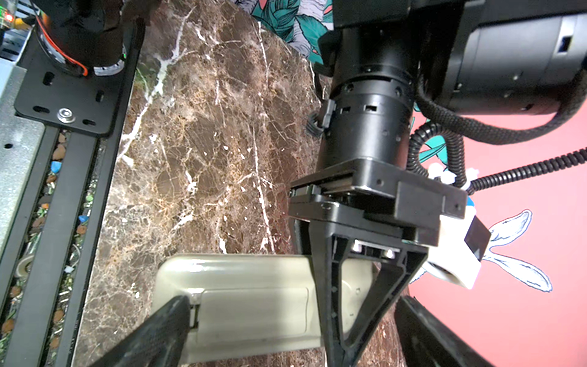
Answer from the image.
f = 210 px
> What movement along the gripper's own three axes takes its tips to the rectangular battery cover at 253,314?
Left: 1.8 centimeters, then down: 1.2 centimeters, then forward: 0.5 centimeters.
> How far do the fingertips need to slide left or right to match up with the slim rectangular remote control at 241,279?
Left: 2.4 centimeters.
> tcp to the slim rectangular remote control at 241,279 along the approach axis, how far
About 1.3 centimeters.
